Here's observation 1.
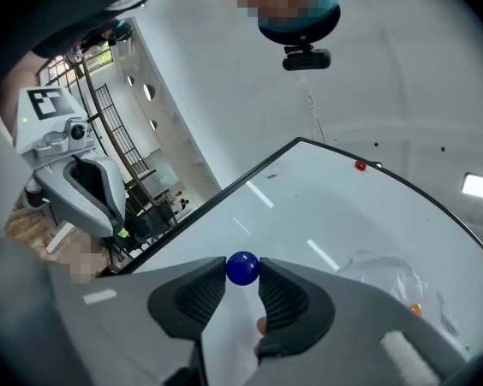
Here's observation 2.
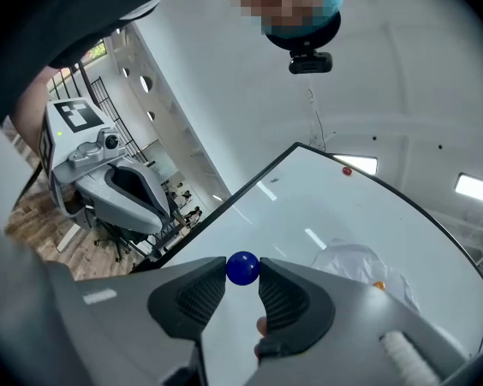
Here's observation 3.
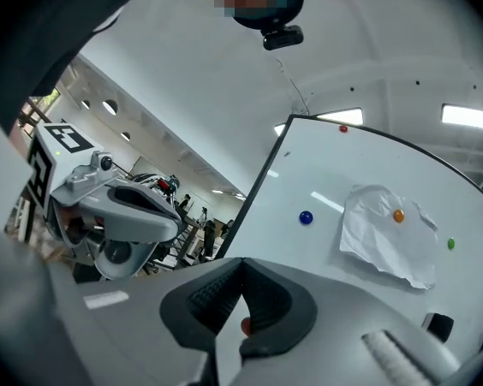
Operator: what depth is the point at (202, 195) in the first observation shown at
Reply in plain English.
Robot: Seen from the camera, the point at (202, 195) in the first observation shown lies at a depth of 4.465 metres.
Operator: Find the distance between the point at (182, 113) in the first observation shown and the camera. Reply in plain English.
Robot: The estimated depth of the point at (182, 113) in the first observation shown from the camera is 2.185 metres.
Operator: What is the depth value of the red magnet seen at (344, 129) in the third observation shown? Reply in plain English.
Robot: The red magnet seen at (344, 129) in the third observation shown appears at a camera distance of 0.343 metres.
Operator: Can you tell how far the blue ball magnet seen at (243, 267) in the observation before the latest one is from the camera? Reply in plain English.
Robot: The distance from the camera to the blue ball magnet seen at (243, 267) in the observation before the latest one is 0.107 metres.
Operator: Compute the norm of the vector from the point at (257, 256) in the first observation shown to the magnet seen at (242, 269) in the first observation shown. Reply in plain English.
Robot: The actual distance between the point at (257, 256) in the first observation shown and the magnet seen at (242, 269) in the first observation shown is close to 0.064 metres.
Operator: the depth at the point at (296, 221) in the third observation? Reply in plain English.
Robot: The range from the camera to the point at (296, 221) in the third observation is 0.275 metres.
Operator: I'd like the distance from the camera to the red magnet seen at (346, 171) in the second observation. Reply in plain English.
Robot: Relative to the camera, the red magnet seen at (346, 171) in the second observation sits at a depth of 0.319 metres.
